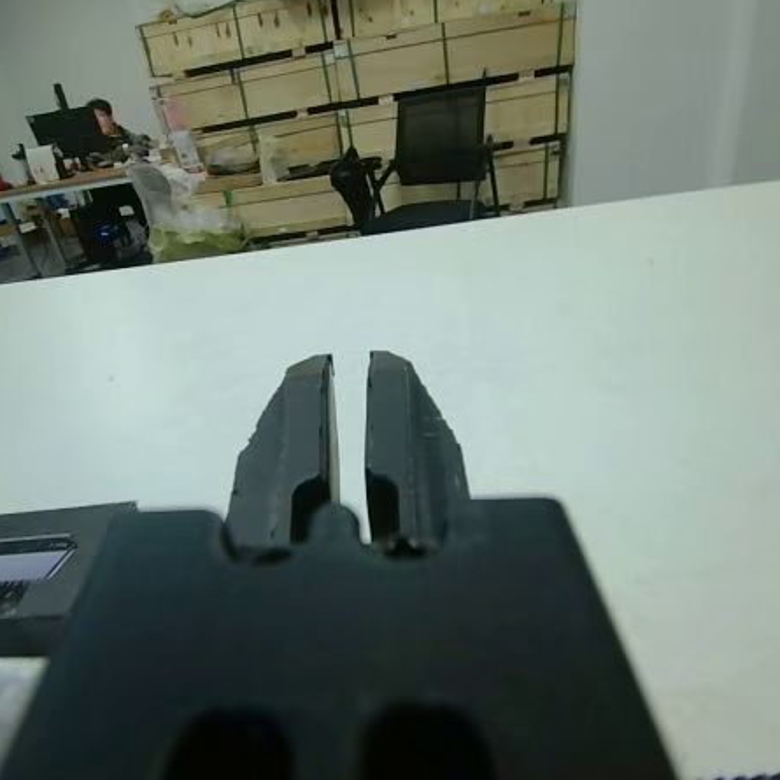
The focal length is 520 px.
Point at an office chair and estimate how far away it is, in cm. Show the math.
Location: (423, 156)
Opposite edges: (331, 172), (491, 151)
Size in pixels = sqrt((491 - 331)^2 + (172 - 151)^2) = 161 px
Real size: about 67.4 cm
Distance = focal length * real size / size in pixels = 520 * 67.4 / 161 = 217.7 cm
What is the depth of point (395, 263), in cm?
55.0
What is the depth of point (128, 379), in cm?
39.8
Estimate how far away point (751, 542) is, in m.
0.191
